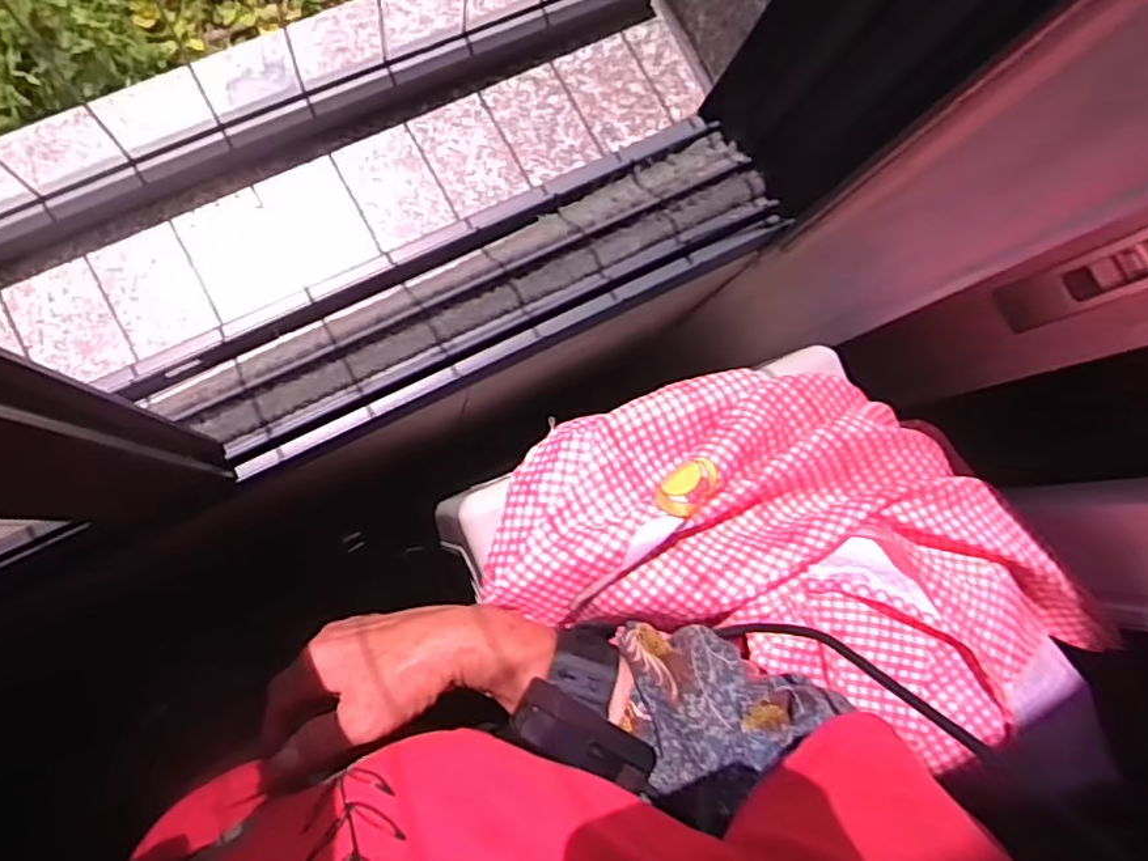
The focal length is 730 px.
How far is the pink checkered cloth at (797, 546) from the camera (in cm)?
42.0
